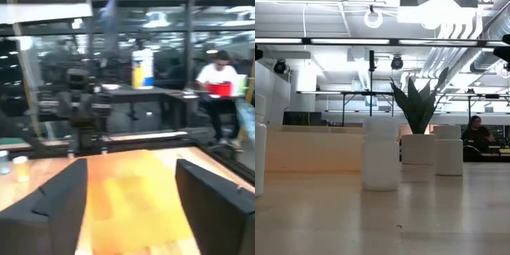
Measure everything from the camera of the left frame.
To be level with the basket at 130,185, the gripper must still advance 360 millimetres.
